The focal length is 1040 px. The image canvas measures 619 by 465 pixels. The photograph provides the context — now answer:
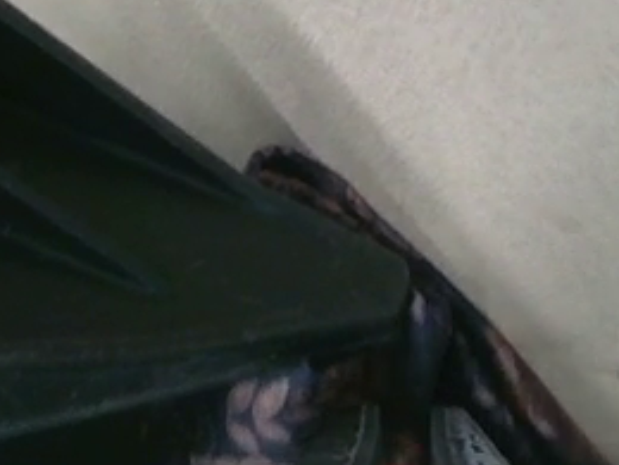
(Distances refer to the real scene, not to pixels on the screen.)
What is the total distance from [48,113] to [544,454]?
0.087 metres

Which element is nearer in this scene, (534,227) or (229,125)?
(534,227)

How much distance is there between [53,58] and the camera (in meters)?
0.147

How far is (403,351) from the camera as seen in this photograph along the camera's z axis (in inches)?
6.06

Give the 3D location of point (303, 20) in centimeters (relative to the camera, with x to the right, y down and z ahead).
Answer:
(-0.1, -3.4, 16.5)

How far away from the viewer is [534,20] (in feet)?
0.430

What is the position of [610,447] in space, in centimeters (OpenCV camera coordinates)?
(4.3, 3.0, 14.5)

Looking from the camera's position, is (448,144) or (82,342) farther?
(448,144)

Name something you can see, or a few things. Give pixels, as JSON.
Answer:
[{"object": "tie", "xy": [470, 361]}]

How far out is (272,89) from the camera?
6.94 inches

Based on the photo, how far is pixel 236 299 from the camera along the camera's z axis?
140 millimetres

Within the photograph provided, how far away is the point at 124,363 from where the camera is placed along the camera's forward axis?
0.423 feet

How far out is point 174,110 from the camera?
0.660 feet

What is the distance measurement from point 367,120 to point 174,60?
5.1 cm

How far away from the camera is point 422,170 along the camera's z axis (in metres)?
0.155

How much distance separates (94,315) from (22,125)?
0.034 meters

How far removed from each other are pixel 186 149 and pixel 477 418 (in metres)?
0.058
